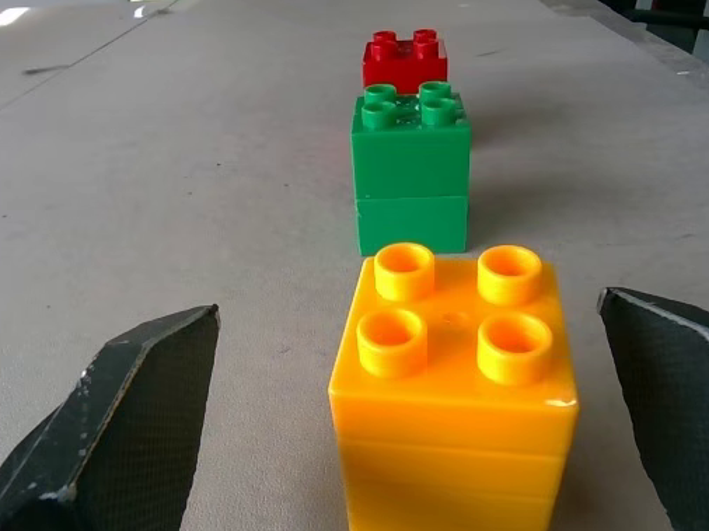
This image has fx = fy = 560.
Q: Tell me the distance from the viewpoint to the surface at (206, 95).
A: I'd estimate 307 mm.
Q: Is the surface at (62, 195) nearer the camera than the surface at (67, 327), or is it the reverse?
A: the surface at (67, 327)
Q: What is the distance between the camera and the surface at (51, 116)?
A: 302 mm from the camera.
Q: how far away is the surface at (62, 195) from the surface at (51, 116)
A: 113 mm
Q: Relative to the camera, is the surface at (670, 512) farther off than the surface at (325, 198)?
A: No.
